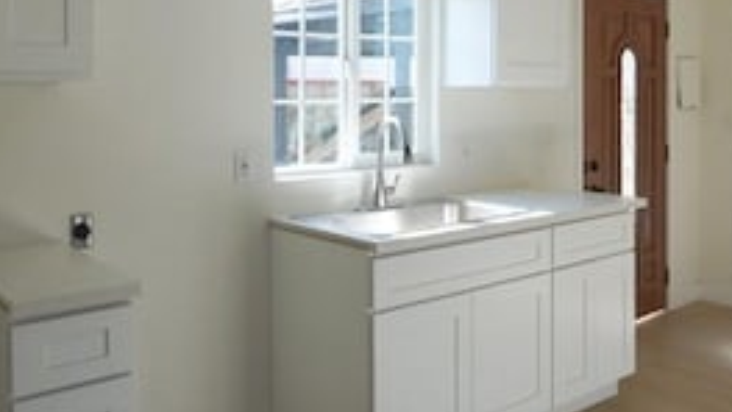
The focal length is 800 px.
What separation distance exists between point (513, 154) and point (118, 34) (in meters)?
2.16

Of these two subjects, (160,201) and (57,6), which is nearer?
(57,6)

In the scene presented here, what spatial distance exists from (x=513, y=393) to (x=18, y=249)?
6.22 ft

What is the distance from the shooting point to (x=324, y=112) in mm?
3423

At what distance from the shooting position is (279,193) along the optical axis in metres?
3.22

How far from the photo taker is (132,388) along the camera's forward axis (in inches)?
84.9

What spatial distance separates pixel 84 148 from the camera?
2.70 meters

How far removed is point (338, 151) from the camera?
11.4ft

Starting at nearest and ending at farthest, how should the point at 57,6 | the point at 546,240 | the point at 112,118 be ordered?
1. the point at 57,6
2. the point at 112,118
3. the point at 546,240

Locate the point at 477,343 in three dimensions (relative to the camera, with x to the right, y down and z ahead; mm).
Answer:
(423, 500, 3099)

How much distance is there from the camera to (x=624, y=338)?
3805 millimetres

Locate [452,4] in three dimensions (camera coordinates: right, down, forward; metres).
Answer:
(0.41, -0.95, 3.66)

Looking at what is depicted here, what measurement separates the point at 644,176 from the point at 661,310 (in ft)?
2.86

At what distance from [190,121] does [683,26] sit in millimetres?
3495

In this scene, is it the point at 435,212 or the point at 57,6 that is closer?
the point at 57,6

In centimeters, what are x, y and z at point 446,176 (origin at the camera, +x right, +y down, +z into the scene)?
(39, -15, 383)

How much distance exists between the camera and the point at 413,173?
3689 mm

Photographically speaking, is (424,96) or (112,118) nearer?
(112,118)

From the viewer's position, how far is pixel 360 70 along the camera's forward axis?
11.4 feet

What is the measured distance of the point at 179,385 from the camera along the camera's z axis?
304 centimetres

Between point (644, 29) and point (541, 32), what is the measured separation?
4.43 ft

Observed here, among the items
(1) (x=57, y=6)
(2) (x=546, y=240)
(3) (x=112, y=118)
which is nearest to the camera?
(1) (x=57, y=6)

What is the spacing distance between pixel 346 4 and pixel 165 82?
3.07 ft
